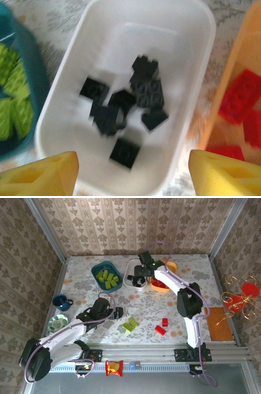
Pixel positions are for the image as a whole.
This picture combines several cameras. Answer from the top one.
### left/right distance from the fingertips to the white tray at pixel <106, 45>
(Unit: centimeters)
4.0 cm to the left

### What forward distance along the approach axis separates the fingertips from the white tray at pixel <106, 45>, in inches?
7.8 in

